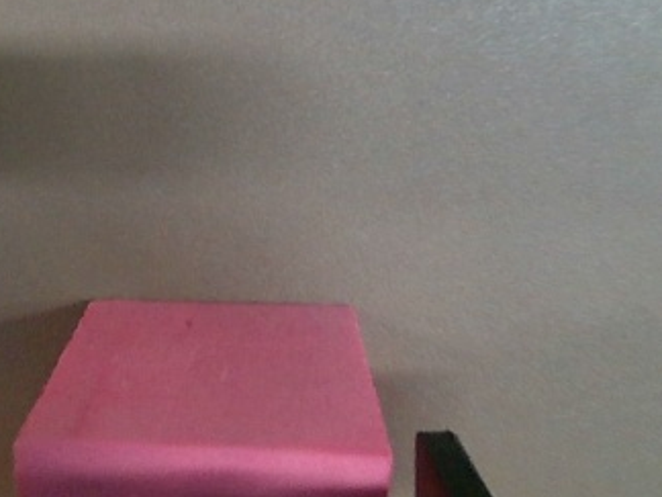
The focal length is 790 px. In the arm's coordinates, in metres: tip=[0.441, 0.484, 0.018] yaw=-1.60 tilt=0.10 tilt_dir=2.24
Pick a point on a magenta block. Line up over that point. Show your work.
Magenta block: at (197, 471)
Spot straight below the gripper: (185, 444)
Offset right in the picture ~ 0.007 m
Offset up in the picture ~ 0.018 m (as if seen from straight overhead; perspective puts the point's pixel below the landing spot)
Picture right, in the arm's axes = (cos(yaw), sin(yaw)) = (cos(-1.60), sin(-1.60)) = (-0.029, -1.000)
Picture up, in the arm's axes = (-sin(yaw), cos(yaw)) = (1.000, -0.029)
Move = offset right * picture right + offset up * picture up = 0.007 * (-0.029, -1.000) + 0.018 * (1.000, -0.029) = (0.018, -0.008) m
Target = tip + move = (0.441, 0.484) + (0.018, -0.008) = (0.459, 0.476) m
Length of the move = sqrt(0.018**2 + (-0.008)**2) = 0.01970 m
Lined up before moving (within 0.02 m)? 0.01970 < 0.02, so yes
